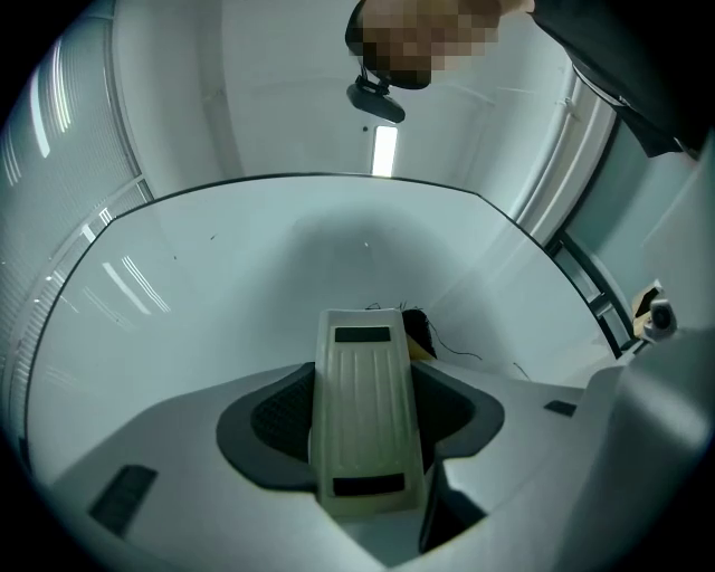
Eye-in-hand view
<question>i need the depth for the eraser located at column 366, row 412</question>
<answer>7.2 cm</answer>
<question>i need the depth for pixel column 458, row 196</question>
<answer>41.5 cm</answer>
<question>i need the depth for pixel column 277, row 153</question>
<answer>121.4 cm</answer>
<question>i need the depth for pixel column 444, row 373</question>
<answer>6.6 cm</answer>
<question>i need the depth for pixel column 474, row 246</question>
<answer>24.8 cm</answer>
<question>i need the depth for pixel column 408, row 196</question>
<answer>32.8 cm</answer>
